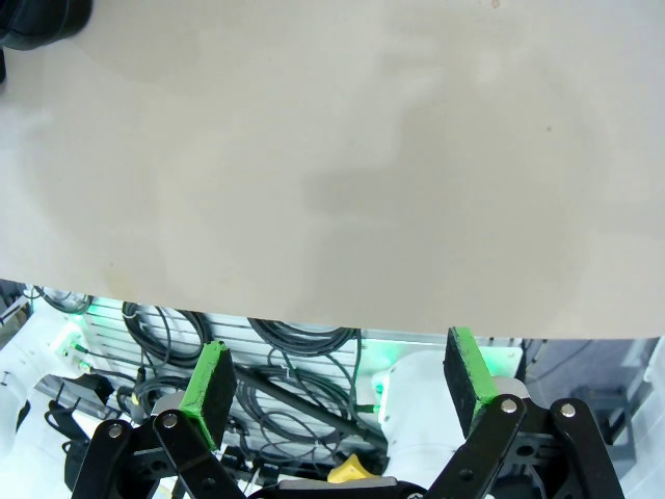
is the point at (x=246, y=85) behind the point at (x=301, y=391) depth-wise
Nope.

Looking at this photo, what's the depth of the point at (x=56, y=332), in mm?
657 millimetres.

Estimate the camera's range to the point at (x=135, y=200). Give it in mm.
314 millimetres.

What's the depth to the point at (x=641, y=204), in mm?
213 millimetres.

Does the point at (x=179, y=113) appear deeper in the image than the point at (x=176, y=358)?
Nope.

